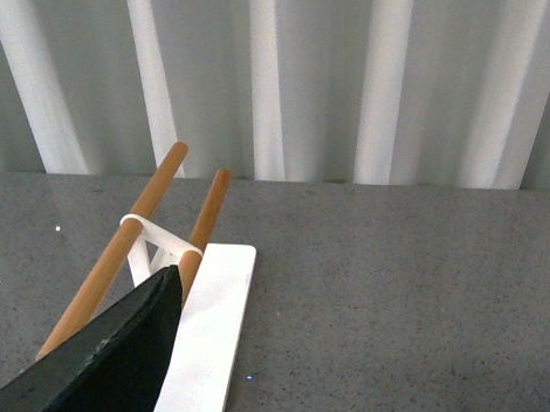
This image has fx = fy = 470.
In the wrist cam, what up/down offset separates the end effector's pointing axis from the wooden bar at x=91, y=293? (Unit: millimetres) 122 down
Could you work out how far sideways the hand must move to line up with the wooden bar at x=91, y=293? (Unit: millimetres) 146 left
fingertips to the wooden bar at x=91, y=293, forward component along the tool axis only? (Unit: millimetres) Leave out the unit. 130
